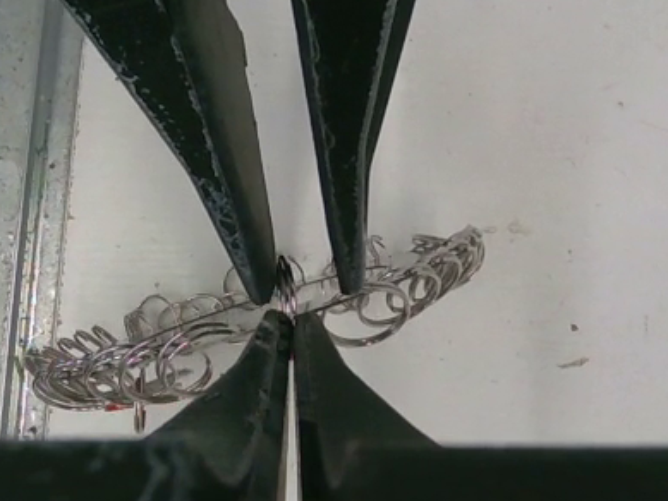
### camera to point (622, 95) distance pls
around 32.9 cm

### camera to point (26, 361) distance pls
around 27.7 cm

### camera to point (644, 381) distance pls
around 31.9 cm

### camera to point (433, 47) distance pls
around 31.4 cm

### camera to point (569, 319) distance pls
around 31.5 cm

### camera to point (646, 230) distance pls
around 32.5 cm

### how far away is point (177, 318) from the camera in this shot
around 28.6 cm

